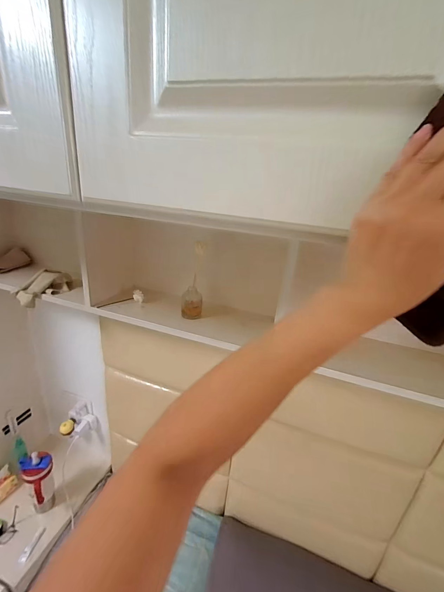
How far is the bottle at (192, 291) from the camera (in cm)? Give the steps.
Edges: (197, 242), (193, 320)
Physical size ≈ 22.1 cm
Size in pixels = √((197 - 193)² + (320 - 242)²) = 78 px
Focal length ≈ 270 px
Distance from the camera = focal length · physical size / size in pixels = 270 · 22.1 / 78 = 76.5 cm
